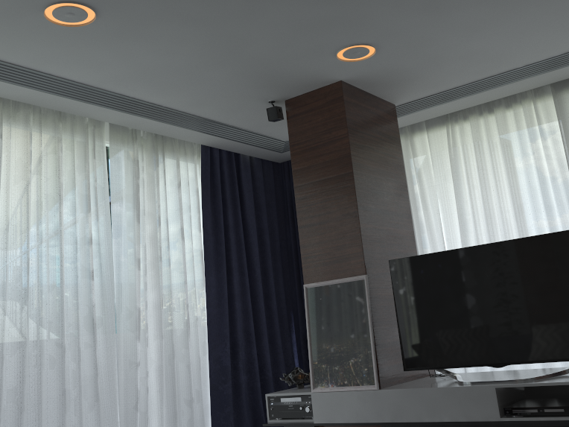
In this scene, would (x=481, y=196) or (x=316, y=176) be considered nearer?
(x=316, y=176)

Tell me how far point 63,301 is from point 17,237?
0.51 m

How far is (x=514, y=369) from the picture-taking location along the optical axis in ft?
16.8

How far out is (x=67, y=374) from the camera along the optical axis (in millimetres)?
4382

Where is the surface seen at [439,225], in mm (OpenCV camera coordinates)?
(1319, 100, 5583)

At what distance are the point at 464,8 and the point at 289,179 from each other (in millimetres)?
3147

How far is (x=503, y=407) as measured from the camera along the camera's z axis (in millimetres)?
3701

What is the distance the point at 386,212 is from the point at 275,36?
1.57m

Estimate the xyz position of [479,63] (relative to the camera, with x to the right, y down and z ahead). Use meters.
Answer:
(1.34, -1.03, 4.45)

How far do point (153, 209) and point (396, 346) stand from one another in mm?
2130

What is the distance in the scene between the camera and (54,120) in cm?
457

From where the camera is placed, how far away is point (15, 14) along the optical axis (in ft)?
10.6

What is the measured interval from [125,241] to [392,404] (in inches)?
89.1

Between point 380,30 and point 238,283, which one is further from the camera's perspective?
point 238,283

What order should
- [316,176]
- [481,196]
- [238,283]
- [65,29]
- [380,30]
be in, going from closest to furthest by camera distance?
[65,29] < [380,30] < [316,176] < [481,196] < [238,283]

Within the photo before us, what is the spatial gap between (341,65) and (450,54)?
721mm

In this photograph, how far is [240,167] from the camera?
608 cm

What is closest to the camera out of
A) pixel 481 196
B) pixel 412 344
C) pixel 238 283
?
pixel 412 344

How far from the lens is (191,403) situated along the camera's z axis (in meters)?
5.10

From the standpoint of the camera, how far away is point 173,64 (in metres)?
3.99

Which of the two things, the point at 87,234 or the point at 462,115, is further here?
the point at 462,115

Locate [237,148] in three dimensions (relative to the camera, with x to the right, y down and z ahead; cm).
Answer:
(-42, -59, 592)

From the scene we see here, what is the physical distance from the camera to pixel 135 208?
16.3 ft
